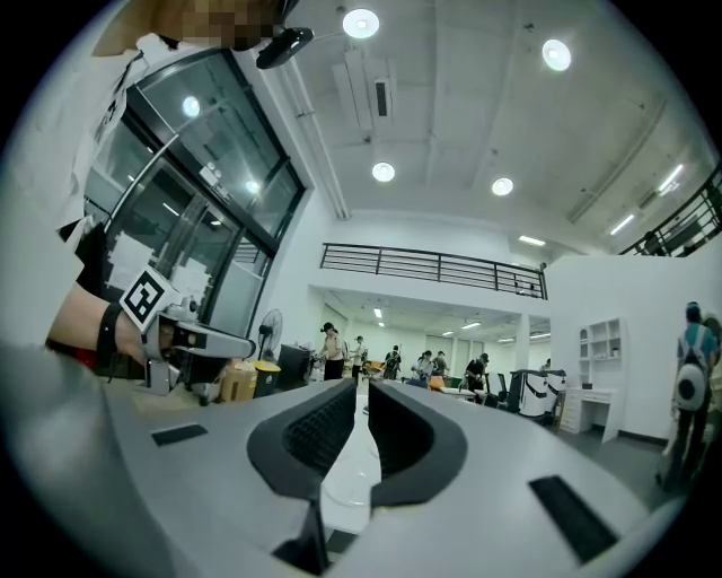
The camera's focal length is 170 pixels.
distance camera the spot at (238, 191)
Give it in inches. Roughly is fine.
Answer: 86 inches
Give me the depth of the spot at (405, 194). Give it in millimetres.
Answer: 4452 millimetres
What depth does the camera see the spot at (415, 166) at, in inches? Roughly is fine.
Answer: 144 inches
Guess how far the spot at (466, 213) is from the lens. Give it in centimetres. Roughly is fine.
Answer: 396 centimetres
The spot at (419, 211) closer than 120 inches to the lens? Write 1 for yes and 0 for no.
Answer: 0
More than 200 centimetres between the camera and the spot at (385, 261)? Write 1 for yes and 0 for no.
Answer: 1
